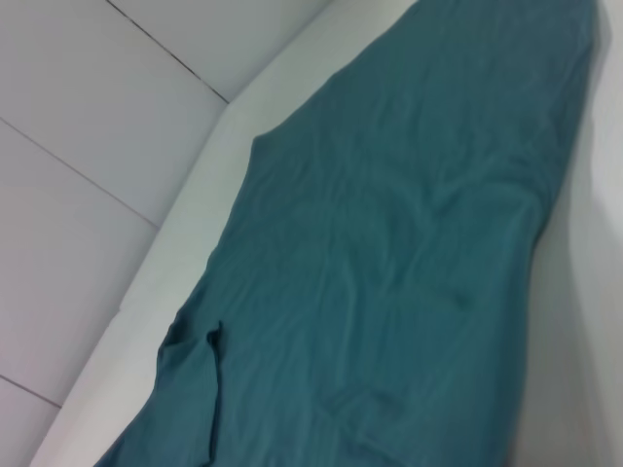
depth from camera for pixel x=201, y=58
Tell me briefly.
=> Looking through the camera, pixel x=201, y=58 is about 1328mm away.
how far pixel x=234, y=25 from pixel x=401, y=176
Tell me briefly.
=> The distance of pixel x=234, y=25 from pixel x=401, y=176 is about 882mm.
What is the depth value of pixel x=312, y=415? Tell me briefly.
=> Pixel x=312, y=415 sits 384mm from the camera.
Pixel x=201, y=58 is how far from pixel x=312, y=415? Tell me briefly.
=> The distance from pixel x=312, y=415 to pixel x=201, y=58 is 1106mm.
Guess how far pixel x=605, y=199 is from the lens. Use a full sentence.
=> The distance from the camera to pixel x=605, y=199 comes out to 306mm.
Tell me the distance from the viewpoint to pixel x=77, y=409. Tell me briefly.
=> Pixel x=77, y=409 appears at a camera distance of 864mm.
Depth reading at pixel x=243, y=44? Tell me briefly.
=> The range from the camera to pixel x=243, y=44 is 1268mm.
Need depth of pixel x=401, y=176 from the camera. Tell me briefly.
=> Judging by eye, pixel x=401, y=176 is 487mm from the camera.
